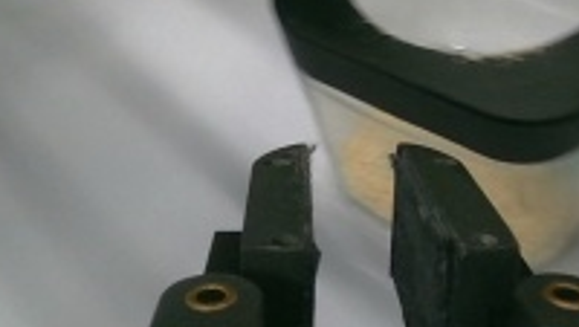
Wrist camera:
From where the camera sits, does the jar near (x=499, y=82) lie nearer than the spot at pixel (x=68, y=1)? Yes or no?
Yes.
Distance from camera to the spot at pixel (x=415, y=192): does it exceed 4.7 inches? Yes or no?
No.
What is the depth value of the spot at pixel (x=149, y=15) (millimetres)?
265
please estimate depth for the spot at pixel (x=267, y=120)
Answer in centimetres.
22.2
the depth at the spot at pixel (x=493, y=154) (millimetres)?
113
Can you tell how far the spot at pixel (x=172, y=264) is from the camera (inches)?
8.0
